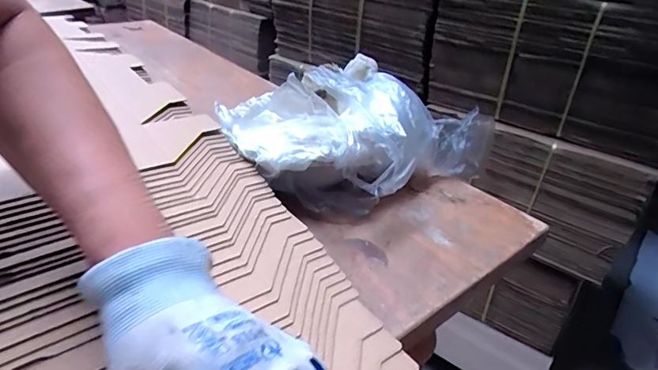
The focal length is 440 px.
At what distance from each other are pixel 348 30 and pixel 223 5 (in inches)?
40.75

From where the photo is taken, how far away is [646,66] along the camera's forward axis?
2.609 ft

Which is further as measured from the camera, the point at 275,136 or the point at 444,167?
the point at 444,167

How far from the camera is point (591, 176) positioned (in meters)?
0.914

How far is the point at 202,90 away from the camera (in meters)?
0.879

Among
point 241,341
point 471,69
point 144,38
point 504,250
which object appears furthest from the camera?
point 144,38

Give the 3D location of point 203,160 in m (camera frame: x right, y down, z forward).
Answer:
(-0.130, -0.025, 0.462)

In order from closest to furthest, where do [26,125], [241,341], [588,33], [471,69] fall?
[241,341]
[26,125]
[588,33]
[471,69]

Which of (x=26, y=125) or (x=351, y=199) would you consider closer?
(x=26, y=125)

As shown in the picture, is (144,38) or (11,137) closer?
(11,137)

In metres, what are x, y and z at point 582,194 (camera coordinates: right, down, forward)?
(0.529, 0.021, 0.927)

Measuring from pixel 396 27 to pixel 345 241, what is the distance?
0.730 metres

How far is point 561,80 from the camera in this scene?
869 mm

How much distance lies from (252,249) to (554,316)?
96.8 centimetres

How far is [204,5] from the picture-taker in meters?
2.016

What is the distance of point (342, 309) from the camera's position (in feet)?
1.202

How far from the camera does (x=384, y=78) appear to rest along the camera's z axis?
547mm

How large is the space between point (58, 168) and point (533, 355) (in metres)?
1.184

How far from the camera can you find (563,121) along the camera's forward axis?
36.16 inches

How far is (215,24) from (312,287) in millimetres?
1894

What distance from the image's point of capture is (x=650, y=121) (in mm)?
868

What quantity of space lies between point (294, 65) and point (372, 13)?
313 millimetres

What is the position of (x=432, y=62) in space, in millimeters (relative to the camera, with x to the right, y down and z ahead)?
(247, -292, 1053)
